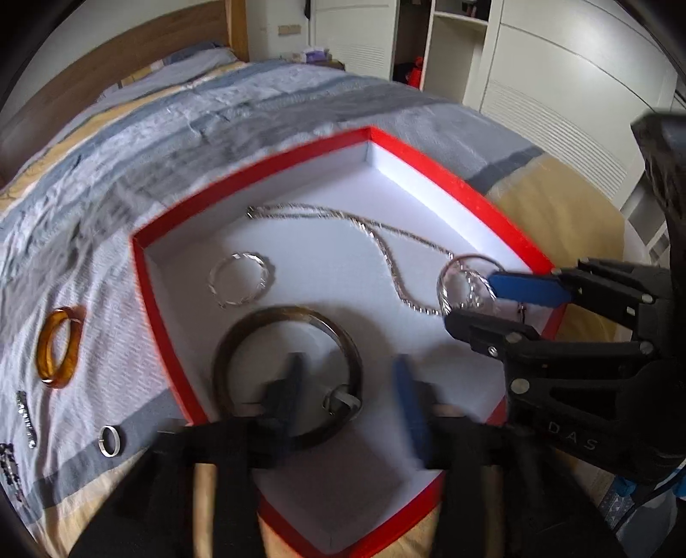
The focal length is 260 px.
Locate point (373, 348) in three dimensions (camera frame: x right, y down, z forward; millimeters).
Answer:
(13, 30, 139)

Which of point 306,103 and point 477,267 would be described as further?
point 306,103

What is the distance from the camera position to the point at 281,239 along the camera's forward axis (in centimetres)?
17.2

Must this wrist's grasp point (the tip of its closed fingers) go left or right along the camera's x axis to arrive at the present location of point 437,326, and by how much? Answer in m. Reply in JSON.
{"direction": "right", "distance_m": 0.052}

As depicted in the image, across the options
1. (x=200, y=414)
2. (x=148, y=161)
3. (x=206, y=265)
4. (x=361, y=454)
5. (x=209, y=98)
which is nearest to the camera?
(x=200, y=414)

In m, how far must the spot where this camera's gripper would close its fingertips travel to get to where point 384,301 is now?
0.043

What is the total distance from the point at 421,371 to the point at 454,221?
0.388ft

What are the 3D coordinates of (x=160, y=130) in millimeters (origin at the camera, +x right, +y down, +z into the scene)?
(-372, -319, 348)

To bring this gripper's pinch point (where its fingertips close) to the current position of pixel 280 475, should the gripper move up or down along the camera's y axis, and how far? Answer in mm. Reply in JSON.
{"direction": "down", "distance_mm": 52}

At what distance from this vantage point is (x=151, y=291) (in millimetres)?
118

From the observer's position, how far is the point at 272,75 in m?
0.552

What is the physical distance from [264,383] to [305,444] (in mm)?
38

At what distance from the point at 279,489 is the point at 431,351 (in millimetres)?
107

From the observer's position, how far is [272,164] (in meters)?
0.166

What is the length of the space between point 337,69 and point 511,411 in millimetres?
832

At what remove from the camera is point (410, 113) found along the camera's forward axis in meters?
0.332

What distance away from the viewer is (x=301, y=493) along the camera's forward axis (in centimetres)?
9.6

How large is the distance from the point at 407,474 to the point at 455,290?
113 millimetres

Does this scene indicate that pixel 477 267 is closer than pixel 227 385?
No

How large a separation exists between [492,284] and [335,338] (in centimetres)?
10.4

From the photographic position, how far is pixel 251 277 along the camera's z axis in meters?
0.155

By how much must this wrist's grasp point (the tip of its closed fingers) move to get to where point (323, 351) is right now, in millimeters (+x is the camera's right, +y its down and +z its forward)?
(-13, -4, 5)

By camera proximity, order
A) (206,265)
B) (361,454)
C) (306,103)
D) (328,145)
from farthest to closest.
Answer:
1. (306,103)
2. (328,145)
3. (206,265)
4. (361,454)

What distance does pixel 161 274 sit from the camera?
0.148 metres

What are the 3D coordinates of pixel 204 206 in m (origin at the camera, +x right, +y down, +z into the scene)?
(-0.096, -0.057, 0.151)

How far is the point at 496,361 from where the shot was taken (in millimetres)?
136

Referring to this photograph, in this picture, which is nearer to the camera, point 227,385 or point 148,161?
point 227,385
